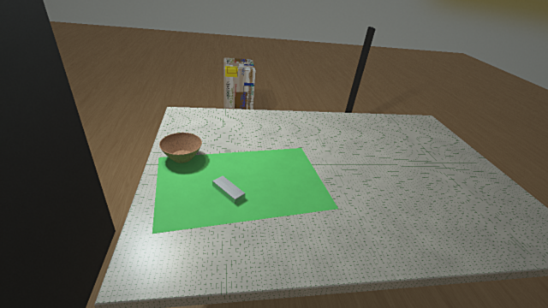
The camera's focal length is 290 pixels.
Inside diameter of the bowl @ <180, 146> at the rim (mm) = 105
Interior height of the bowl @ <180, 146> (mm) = 43
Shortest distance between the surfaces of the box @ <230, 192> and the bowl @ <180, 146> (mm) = 97
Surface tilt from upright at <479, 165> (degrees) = 90
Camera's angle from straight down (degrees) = 56
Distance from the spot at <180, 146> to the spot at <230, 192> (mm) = 236
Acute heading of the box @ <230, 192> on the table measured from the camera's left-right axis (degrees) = 43
